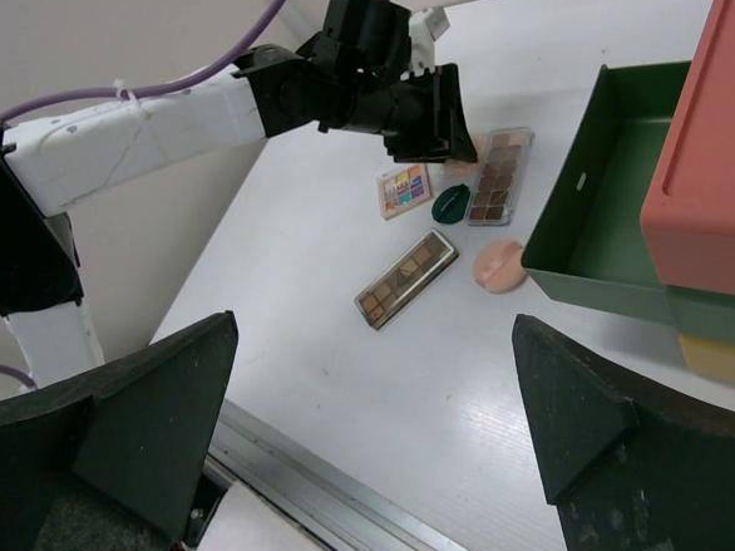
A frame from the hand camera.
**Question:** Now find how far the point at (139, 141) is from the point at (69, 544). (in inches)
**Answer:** Close to 13.4 in.

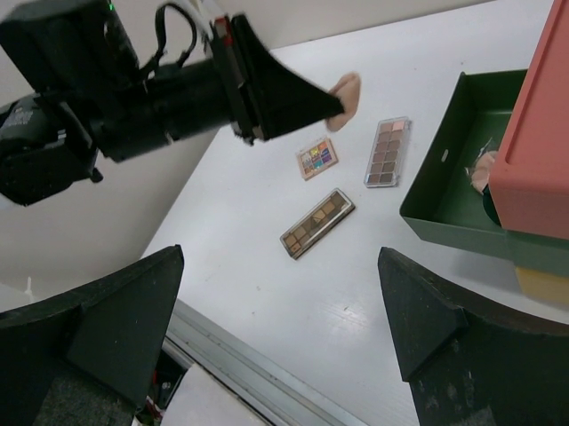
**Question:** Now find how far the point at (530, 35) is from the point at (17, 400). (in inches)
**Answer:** Close to 26.8 in.

